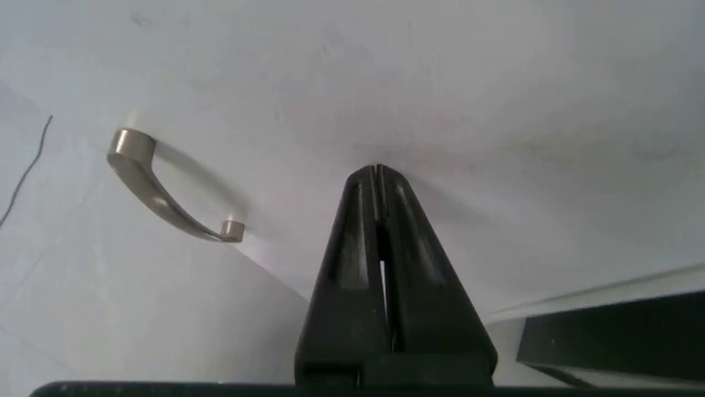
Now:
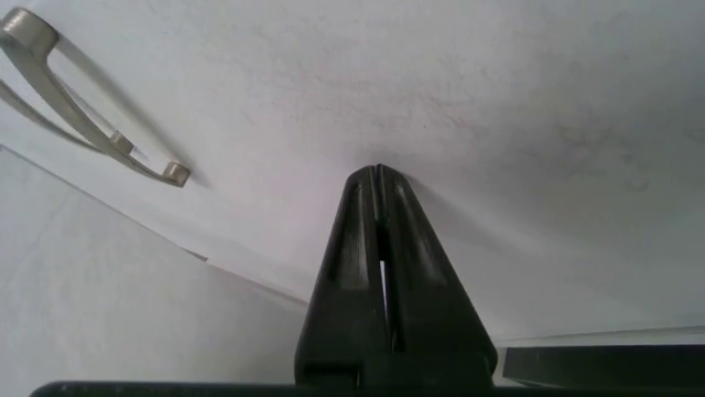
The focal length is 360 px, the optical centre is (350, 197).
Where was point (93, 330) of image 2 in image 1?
[134, 285]
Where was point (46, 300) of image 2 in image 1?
[93, 254]
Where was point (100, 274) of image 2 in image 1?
[142, 234]
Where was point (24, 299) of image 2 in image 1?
[74, 251]
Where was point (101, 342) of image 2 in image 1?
[141, 296]
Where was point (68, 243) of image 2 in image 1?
[114, 203]
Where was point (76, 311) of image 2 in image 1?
[119, 266]
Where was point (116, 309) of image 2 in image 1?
[155, 267]
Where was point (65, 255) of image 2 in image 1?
[111, 214]
